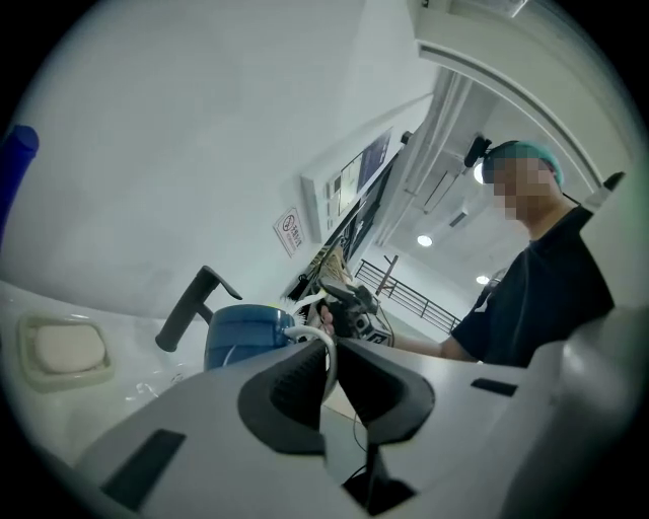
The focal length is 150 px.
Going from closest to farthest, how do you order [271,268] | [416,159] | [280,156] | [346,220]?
[280,156] < [271,268] < [346,220] < [416,159]

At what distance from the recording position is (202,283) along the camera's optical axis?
222 millimetres

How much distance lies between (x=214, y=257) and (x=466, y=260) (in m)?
6.305

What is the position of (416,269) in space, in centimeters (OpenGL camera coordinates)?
(330.6, -31.0, -519.7)

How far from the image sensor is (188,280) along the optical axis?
0.283m

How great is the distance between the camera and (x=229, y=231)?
1.106ft

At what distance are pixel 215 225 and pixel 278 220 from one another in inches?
8.83

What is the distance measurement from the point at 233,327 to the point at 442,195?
497.4cm

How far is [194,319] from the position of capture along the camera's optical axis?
32.6 cm

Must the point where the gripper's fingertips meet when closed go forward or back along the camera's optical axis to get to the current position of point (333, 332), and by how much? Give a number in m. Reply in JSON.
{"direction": "forward", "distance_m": 0.159}

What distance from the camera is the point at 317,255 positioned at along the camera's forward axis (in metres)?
0.964

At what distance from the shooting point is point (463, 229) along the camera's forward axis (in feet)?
11.778

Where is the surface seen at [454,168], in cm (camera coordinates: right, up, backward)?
(308.3, 222.5, -271.7)

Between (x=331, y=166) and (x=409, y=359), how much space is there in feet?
1.921

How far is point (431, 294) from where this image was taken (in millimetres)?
4724

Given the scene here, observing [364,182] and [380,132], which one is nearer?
[380,132]

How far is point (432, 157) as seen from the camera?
2.605 meters

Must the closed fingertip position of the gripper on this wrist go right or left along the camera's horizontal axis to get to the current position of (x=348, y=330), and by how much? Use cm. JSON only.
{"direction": "right", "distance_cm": 3.4}

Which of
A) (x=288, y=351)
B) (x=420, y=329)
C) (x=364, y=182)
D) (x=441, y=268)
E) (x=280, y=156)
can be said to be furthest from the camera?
(x=441, y=268)

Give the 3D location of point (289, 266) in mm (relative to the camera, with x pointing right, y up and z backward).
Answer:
(-183, -26, -739)

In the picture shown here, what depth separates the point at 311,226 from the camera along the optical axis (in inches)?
29.12

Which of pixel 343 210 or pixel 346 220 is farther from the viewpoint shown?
pixel 346 220

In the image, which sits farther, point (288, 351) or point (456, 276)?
point (456, 276)

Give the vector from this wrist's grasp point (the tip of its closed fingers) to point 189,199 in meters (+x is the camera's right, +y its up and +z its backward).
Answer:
(-0.256, 0.165, -0.100)

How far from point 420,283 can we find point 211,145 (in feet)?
19.680

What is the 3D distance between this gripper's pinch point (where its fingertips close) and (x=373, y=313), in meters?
0.224

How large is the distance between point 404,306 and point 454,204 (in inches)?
139.96
